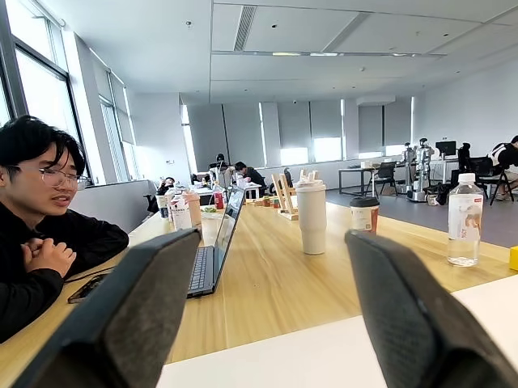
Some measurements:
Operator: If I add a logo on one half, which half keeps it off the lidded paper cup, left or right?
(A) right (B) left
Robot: B
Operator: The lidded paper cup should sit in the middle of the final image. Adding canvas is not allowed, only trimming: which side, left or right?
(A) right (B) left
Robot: B
